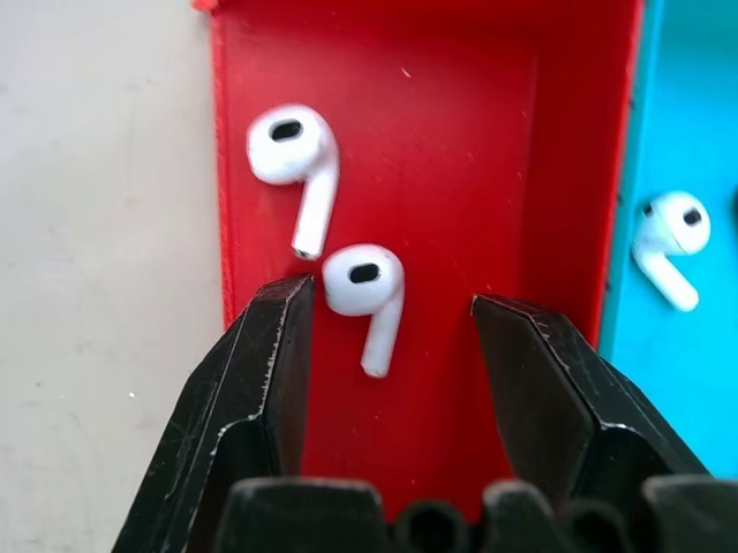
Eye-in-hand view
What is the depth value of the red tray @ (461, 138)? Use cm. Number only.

10.5

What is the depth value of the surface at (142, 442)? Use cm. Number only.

11.8

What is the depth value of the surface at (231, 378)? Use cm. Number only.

6.5

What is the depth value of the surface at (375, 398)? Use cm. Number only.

11.1

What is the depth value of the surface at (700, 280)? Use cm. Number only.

12.2

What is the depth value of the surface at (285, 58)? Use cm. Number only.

9.9

